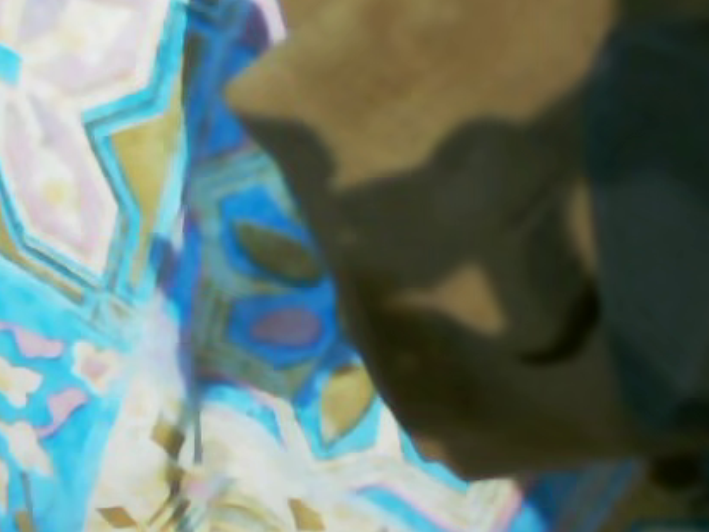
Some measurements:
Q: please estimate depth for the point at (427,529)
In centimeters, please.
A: 18.8 cm.
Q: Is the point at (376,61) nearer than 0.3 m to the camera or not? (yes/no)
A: Yes.
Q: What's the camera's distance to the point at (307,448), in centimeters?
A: 19.1 cm.
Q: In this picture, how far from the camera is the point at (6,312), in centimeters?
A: 21.4 cm.
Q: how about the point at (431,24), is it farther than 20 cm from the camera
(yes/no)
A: No.
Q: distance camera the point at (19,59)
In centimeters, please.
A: 18.0 cm.
